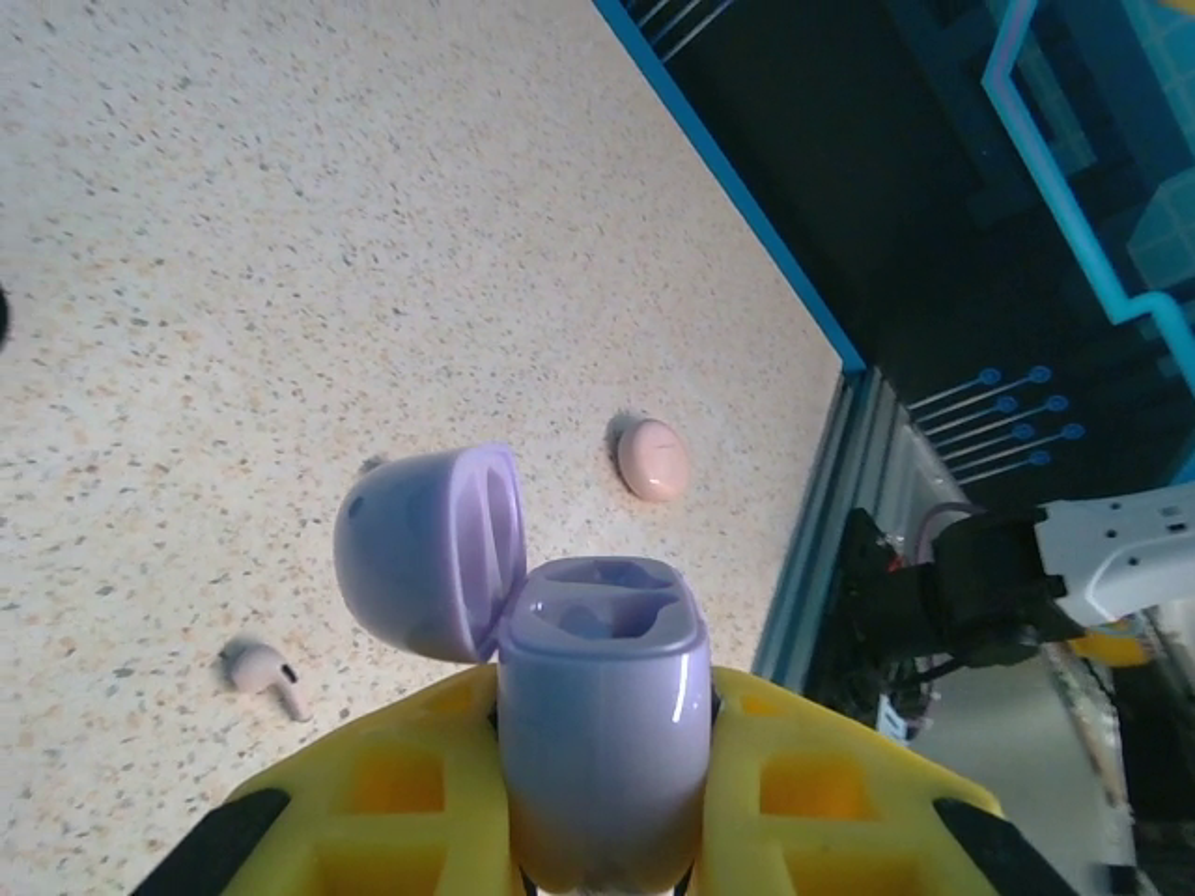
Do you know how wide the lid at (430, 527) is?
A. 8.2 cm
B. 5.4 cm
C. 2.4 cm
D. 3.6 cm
C
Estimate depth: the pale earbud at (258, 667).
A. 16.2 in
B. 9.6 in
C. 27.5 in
B
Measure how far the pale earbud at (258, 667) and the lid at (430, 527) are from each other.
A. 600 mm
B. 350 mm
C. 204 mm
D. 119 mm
C
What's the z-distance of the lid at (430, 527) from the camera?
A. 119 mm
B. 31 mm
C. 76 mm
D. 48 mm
C
